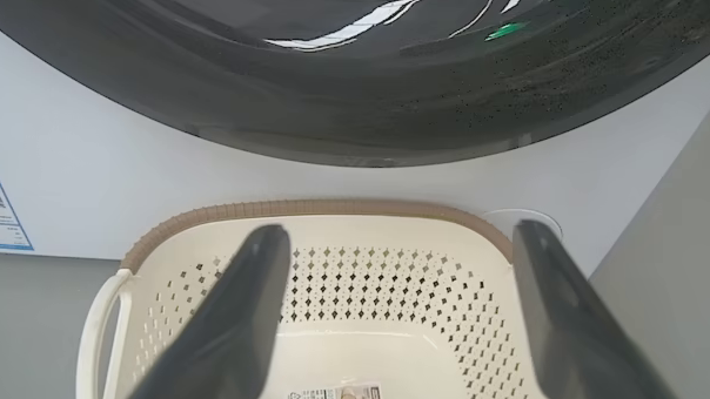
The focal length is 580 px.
Input: Measure how much further back the washing machine located at (0, 112) is relative to the surface at (361, 33). Tell me briefly.
Output: By about 88 millimeters.
Input: Farther one, the surface at (697, 379) or the surface at (643, 126)? Tell me briefly.
Output: Probably the surface at (697, 379).
Input: Is it more than 1100 millimeters from the camera to the surface at (135, 170)? Answer yes or no.
Output: No.
Input: Which sits closer to the camera, the surface at (400, 328) or the surface at (345, 134), in this frame? Tell me briefly.
Output: The surface at (345, 134).
